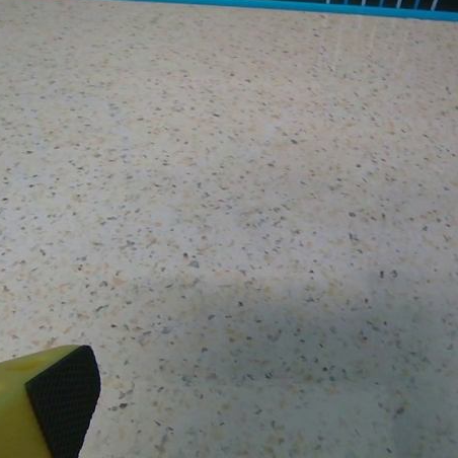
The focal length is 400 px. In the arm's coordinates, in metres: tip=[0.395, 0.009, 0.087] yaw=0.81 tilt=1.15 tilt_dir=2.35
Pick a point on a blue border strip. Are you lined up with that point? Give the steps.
Blue border strip: pixel (209, 1)
Where the gripper would land if it went straight down: (273, 435)
Offset right in the image: about -0.067 m
Offset up in the image: about 0.371 m
Image right, in the arm's axes = (cos(yaw), sin(yaw)) = (cos(0.81), sin(0.81)) = (0.689, 0.724)
Image up, in the arm's axes = (-sin(yaw), cos(yaw)) = (-0.724, 0.689)
Move = offset right * image right + offset up * image up = -0.067 * (0.689, 0.724) + 0.371 * (-0.724, 0.689) = (-0.315, 0.207) m
New position = tip + move = (0.395, 0.009) + (-0.315, 0.207) = (0.080, 0.216) m
Length of the move = sqrt((-0.315)^2 + 0.207^2) = 0.377 m
Lined up (within 0.02 m)? 0.377 >= 0.02, so no
